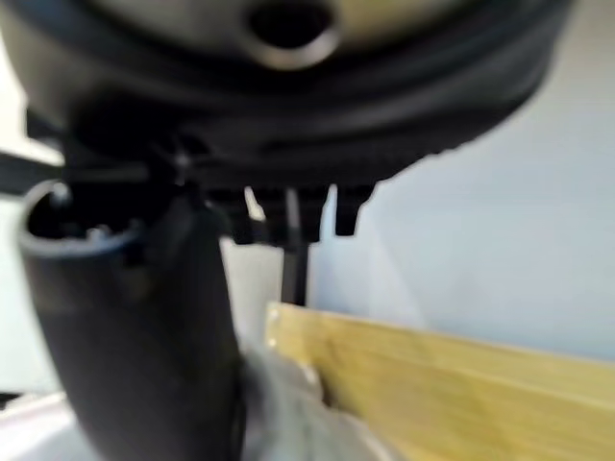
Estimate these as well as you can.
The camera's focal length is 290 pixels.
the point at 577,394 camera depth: 12 cm
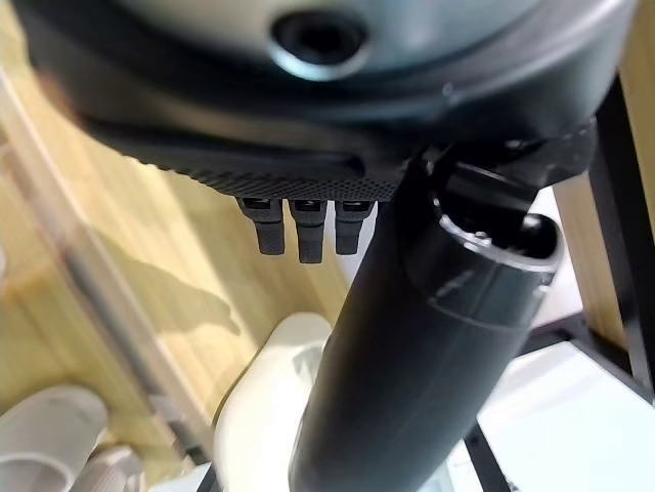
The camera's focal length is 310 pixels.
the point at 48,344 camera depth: 42 cm
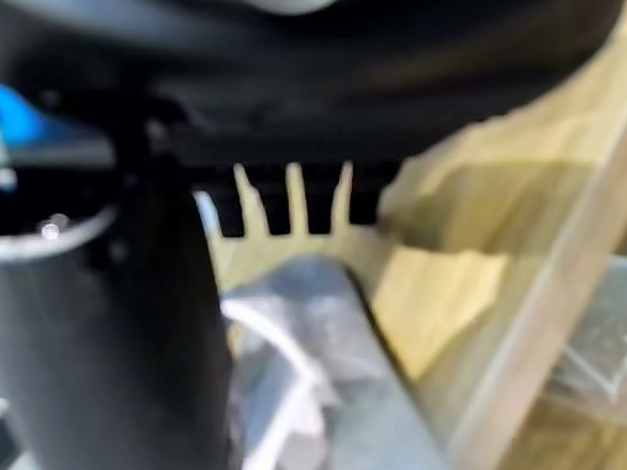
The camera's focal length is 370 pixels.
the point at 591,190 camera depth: 9 cm
